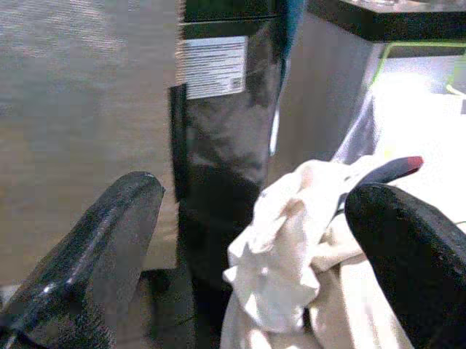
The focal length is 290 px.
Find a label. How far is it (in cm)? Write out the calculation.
Pixel: (213, 67)
Edge pixels: (213, 38), (217, 96)
Apparent size = √((217 − 213)² + (96 − 38)²) = 58 px
Actual size ≈ 4.7 cm
Distance = focal length × actual size / apparent size = 290 × 4.7 / 58 = 23.5 cm
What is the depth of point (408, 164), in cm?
21.0
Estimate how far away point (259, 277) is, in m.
0.225
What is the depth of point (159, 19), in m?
0.202
